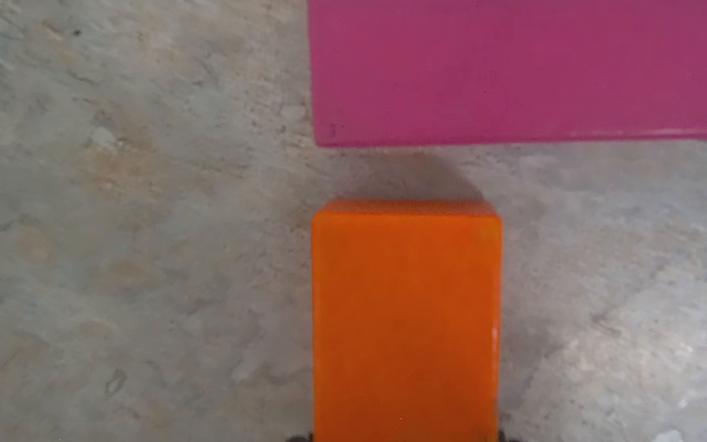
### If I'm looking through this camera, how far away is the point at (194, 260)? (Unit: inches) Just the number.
3.7

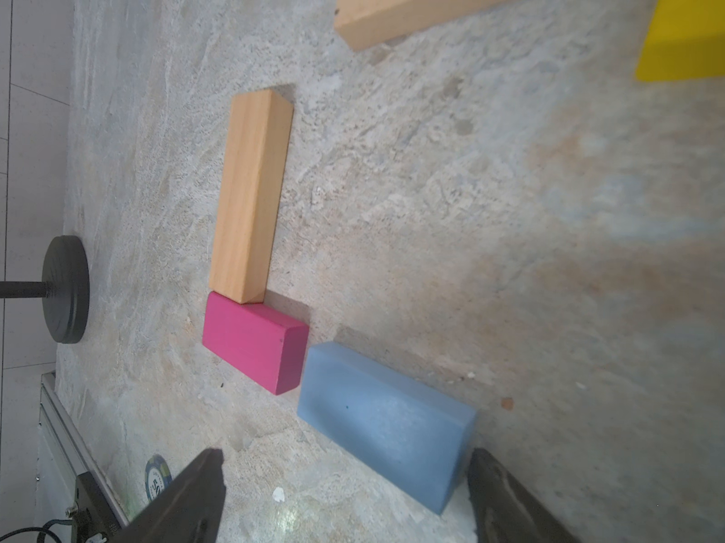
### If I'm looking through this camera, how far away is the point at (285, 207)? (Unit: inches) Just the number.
5.8

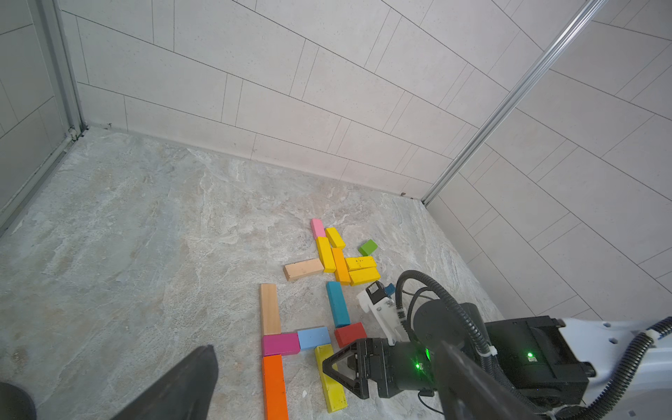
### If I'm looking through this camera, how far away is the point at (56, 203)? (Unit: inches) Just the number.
14.9

